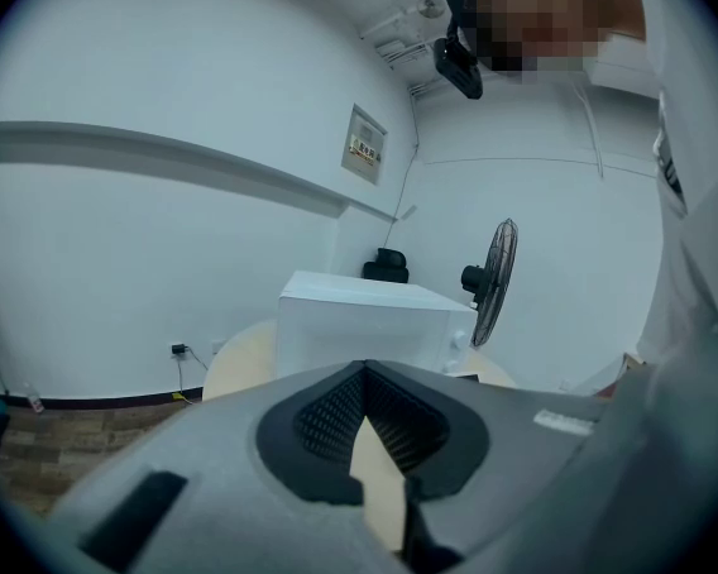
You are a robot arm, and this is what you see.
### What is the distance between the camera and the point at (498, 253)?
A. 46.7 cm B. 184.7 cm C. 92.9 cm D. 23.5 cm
C.

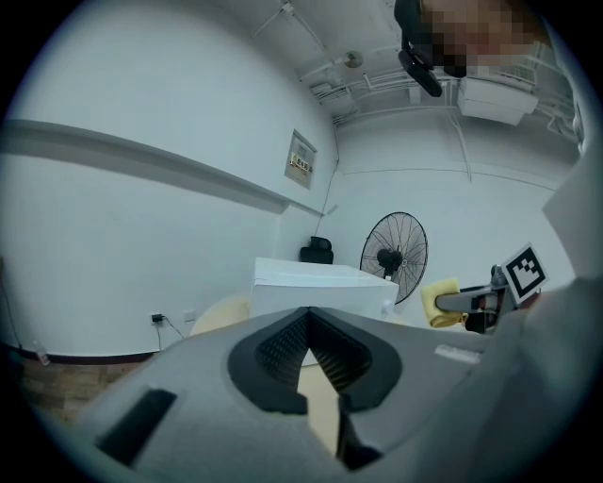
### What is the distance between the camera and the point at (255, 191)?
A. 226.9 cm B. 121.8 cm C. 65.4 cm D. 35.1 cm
B.

